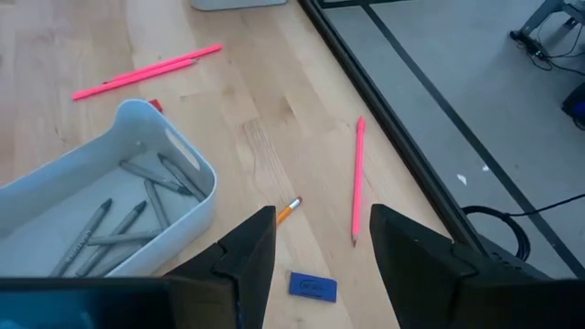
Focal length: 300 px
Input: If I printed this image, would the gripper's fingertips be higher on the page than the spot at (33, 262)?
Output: Yes.
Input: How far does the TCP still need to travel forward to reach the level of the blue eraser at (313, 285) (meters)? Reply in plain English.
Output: Ignoring sideways offset, the blue eraser at (313, 285) is ahead of the fingertips along the approach axis by 0.140 meters.
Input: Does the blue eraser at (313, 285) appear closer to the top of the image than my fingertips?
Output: No.
